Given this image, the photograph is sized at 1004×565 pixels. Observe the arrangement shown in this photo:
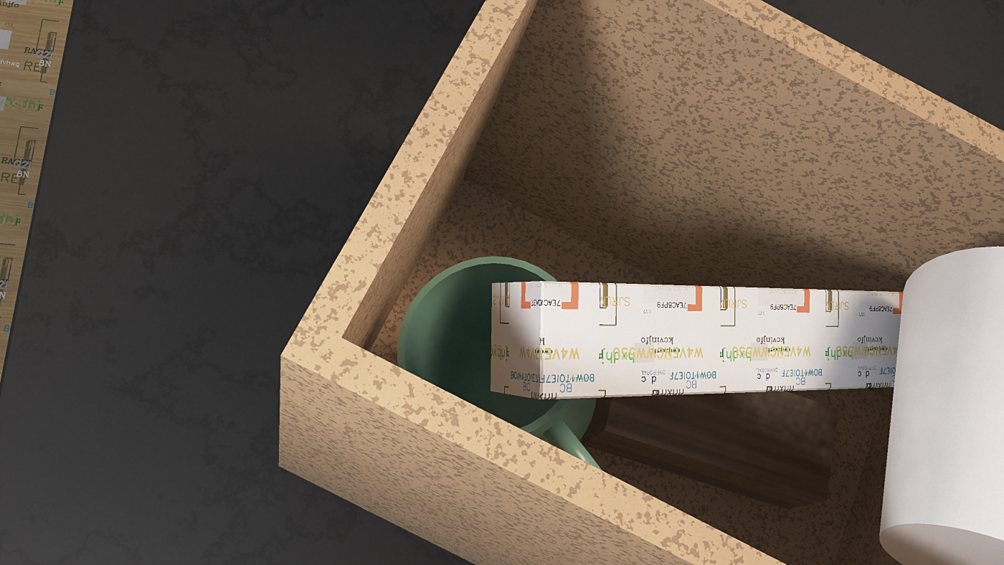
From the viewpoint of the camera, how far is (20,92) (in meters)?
1.230

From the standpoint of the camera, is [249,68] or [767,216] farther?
[249,68]

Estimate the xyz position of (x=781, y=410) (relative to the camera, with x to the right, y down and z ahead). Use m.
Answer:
(0.144, 0.066, 0.507)

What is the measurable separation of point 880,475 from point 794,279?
0.404ft

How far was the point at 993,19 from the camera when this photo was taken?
68.6cm

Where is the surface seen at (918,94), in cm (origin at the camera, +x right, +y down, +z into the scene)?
(15.5, -7.0, 36.5)

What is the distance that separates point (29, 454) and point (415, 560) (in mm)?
190

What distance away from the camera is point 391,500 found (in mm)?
427

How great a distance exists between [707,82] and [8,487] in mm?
364

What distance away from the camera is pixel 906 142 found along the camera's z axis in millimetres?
377

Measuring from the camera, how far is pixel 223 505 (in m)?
0.475

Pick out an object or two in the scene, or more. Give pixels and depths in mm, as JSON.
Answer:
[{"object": "box", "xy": [688, 339], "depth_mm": 365}]

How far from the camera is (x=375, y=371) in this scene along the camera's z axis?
11.33 inches

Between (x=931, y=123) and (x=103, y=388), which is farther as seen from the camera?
(x=103, y=388)

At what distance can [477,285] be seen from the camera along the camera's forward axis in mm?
433

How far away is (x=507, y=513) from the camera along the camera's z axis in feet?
1.123

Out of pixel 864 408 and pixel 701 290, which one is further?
pixel 864 408

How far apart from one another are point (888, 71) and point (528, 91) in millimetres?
159
